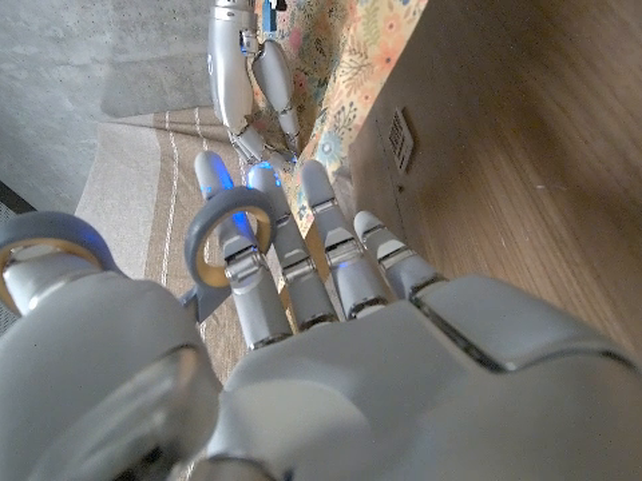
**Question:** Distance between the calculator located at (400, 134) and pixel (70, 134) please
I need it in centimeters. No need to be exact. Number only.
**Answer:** 126

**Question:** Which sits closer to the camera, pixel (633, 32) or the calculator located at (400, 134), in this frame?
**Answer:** pixel (633, 32)

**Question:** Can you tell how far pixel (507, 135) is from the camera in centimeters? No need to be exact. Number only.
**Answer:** 27

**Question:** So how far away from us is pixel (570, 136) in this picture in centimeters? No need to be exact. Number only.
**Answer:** 21

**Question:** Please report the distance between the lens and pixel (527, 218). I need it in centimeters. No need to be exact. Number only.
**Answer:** 25

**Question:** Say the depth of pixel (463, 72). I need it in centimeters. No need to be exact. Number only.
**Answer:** 32

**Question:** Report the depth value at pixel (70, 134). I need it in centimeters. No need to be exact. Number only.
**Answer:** 105

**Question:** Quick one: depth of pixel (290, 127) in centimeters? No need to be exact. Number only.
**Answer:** 38

